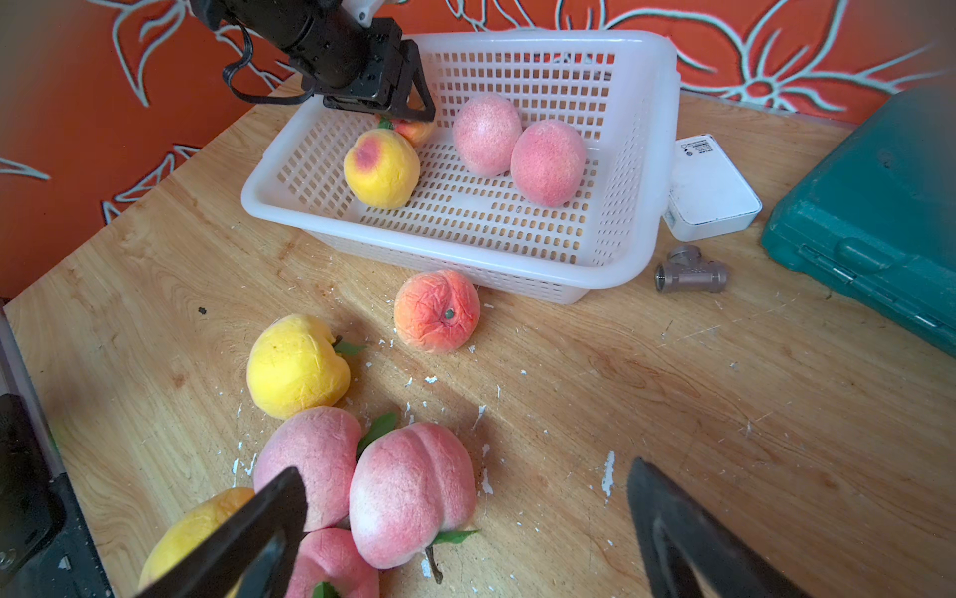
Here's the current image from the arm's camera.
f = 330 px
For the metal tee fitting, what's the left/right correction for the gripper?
Right by 18.5 centimeters.
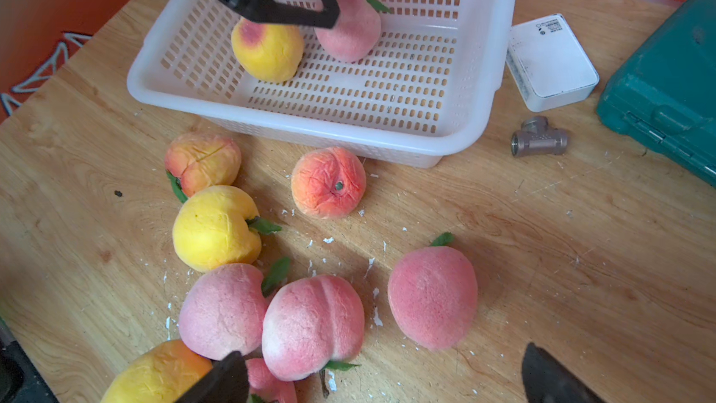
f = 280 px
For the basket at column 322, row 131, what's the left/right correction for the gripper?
Left by 5.2 centimeters.
